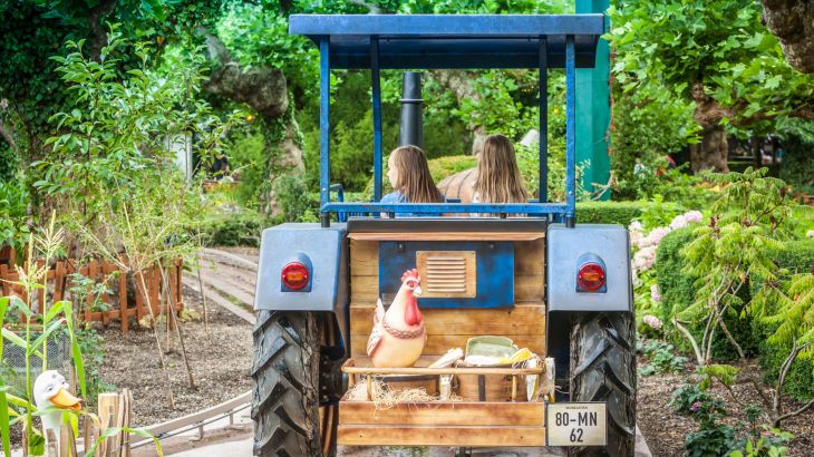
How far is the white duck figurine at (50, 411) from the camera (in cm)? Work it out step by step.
Opposite edges: (57, 370), (57, 442)
Actual size ≈ 26.5 cm
Size in the image = 442 - 370 = 72 px
Focal length ≈ 1070 px
Distance = focal length * actual size / size in the image = 1070 * 26.5 / 72 = 393.8 cm
